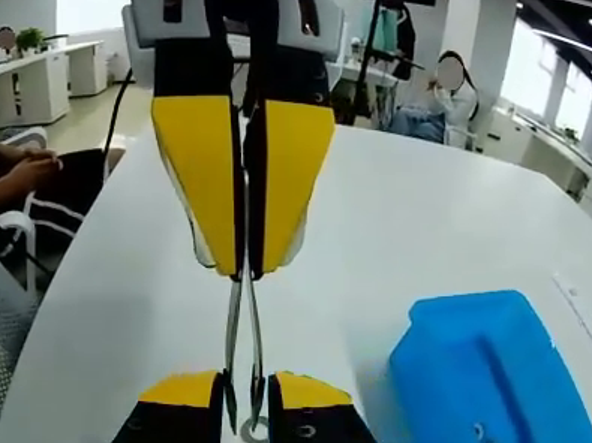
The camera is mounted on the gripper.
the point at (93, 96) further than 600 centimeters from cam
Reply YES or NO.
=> NO
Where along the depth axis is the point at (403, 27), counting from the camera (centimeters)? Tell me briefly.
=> In camera coordinates, the point at (403, 27) has a depth of 193.4 centimeters.
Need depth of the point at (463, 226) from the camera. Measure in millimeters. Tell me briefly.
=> Seen from the camera, the point at (463, 226) lies at a depth of 382 millimeters.
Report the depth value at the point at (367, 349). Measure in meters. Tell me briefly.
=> Along the camera's viewing axis, the point at (367, 349) is 0.206 meters out.
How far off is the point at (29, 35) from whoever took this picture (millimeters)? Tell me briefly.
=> Relative to the camera, the point at (29, 35) sits at a depth of 1955 millimeters.
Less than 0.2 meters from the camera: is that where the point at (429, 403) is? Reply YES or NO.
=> YES
